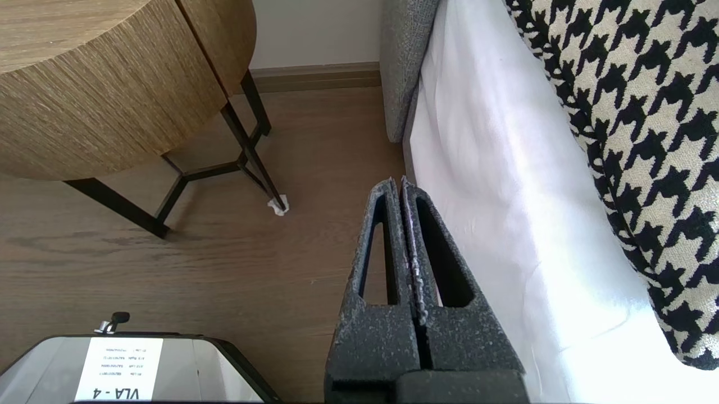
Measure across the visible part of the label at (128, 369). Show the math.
Real size ≈ 10.2 cm
Endpoints: (83, 369), (157, 369)
Apparent size = 157 - 83 = 74 px
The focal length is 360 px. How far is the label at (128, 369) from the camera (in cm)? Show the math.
Depth = focal length * real size / apparent size = 360 * 10.2 / 74 = 49.6 cm
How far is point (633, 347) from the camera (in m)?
0.210
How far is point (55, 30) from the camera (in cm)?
29.1
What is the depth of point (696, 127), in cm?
16.9
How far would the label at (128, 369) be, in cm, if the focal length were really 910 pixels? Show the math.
Depth = focal length * real size / apparent size = 910 * 10.2 / 74 = 125.4 cm
